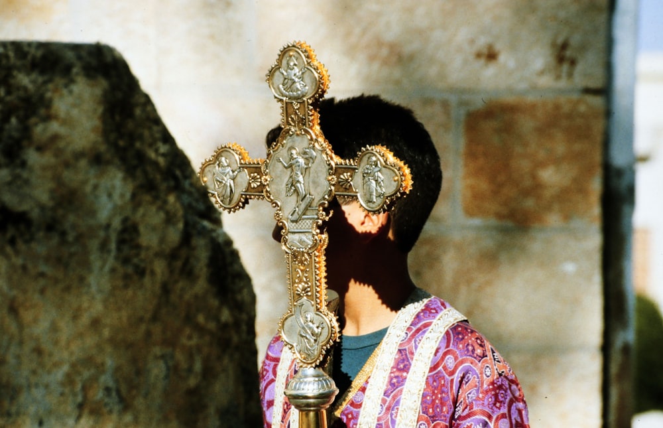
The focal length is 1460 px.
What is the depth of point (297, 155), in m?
2.08
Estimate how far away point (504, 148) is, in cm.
266.1
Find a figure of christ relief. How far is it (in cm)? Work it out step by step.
Pixel: (298, 179)
Edge pixels: (298, 149), (298, 219)
Apparent span = 219 - 149 = 70 px
Actual span ~ 10.0 cm
Depth = focal length * actual span / apparent span = 1460 * 10.0 / 70 = 208.6 cm
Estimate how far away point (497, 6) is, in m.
2.66
